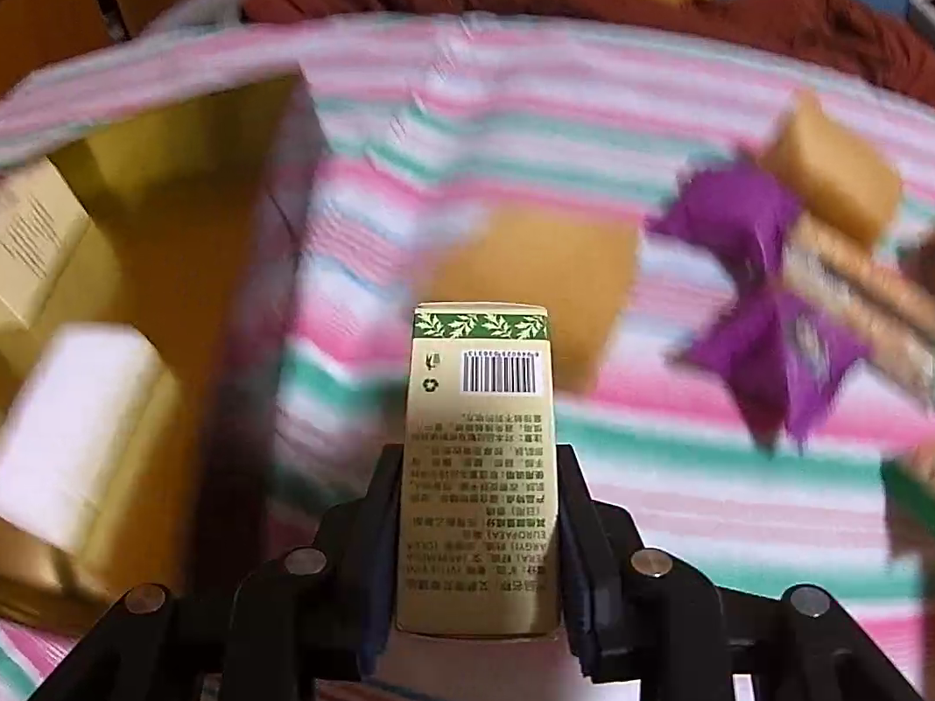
Is the width of the tall gold-and-green box near column 485, row 457 shorter than 0.5 inches? (yes/no)
=> no
Across the image, toward the tray near column 208, row 196, which way does the tall gold-and-green box near column 485, row 457 need to go? Left or right?
=> left
On the screen, to get to the tray near column 208, row 196, which vertical direction does the tall gold-and-green box near column 485, row 457 need to take?
=> up
To get to the tall gold-and-green box near column 485, row 457, which way along the depth axis does the tray near column 208, row 196 move, closer to the camera or farther from it?
=> closer
